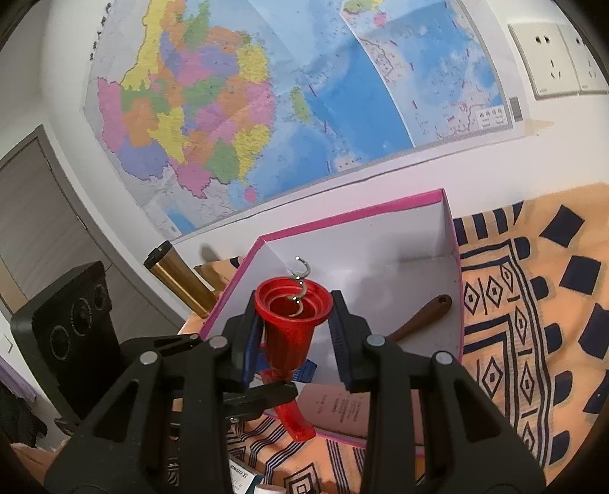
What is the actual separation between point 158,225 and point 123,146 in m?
0.294

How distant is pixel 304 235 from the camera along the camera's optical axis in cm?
34.2

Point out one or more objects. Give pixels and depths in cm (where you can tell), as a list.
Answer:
- blue packet (306, 371): 24.7 cm
- printed leaflet (335, 409): 17.2 cm
- red corkscrew (291, 327): 9.3 cm
- gold flask (179, 281): 47.0 cm
- pink-edged white box (343, 222): 29.8 cm
- patterned orange cloth (533, 323)

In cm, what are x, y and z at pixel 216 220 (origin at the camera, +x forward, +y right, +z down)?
(50.1, -17.6, -4.1)

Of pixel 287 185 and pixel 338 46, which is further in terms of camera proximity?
pixel 287 185

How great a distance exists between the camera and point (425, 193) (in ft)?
0.719

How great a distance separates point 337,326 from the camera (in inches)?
3.70

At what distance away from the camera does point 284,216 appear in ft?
1.322

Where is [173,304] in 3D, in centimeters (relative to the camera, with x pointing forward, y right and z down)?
(136.8, -81.0, 44.4)

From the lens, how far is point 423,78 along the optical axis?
17.2 centimetres

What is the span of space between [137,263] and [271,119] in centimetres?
137.0

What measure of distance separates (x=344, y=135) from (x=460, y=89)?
0.502ft

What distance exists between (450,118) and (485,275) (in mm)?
186

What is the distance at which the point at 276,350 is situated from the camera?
104mm

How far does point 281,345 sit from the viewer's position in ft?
0.332

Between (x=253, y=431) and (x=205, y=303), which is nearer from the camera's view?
(x=253, y=431)

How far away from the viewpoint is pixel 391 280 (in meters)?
0.295

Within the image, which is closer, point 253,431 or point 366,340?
point 366,340
